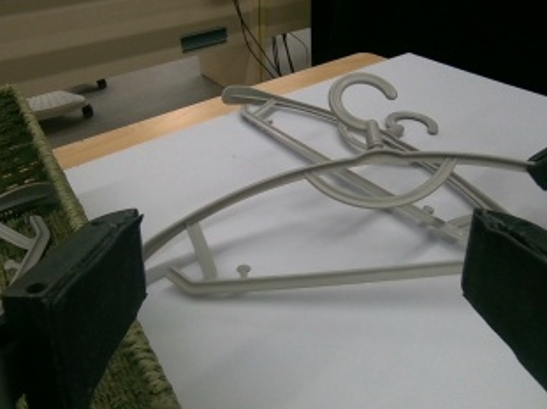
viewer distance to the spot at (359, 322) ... 27 centimetres.
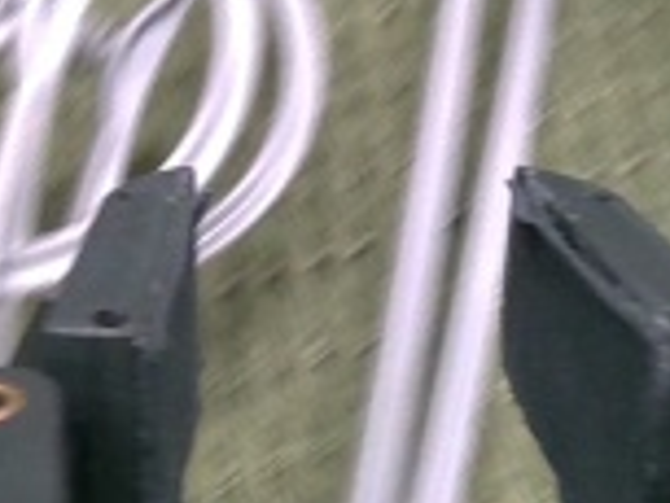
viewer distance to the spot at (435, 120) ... 27 centimetres.
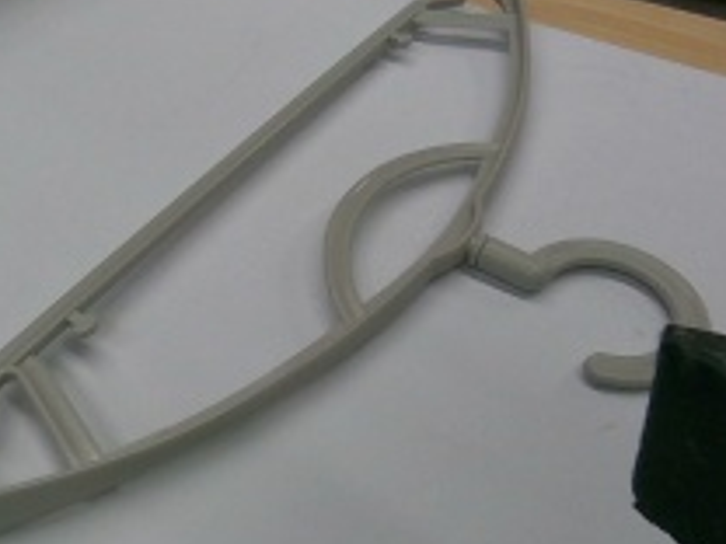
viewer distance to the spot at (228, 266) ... 29 centimetres.
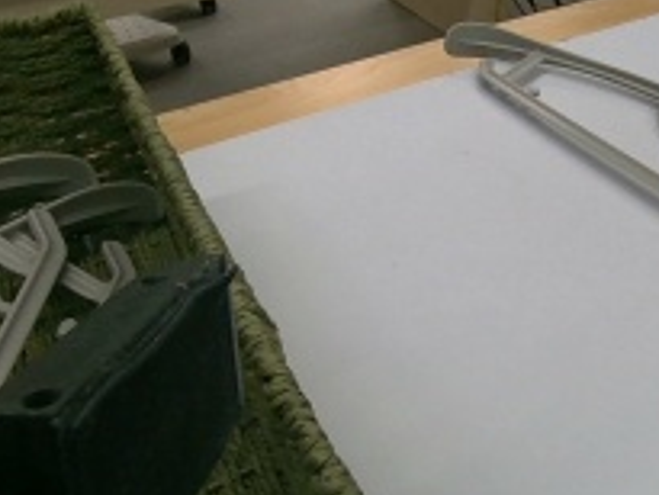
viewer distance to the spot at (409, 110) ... 47 centimetres.
